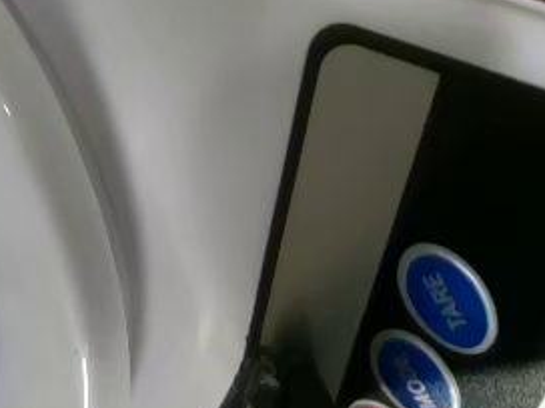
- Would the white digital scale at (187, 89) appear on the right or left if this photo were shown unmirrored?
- left
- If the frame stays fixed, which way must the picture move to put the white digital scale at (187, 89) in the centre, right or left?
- right
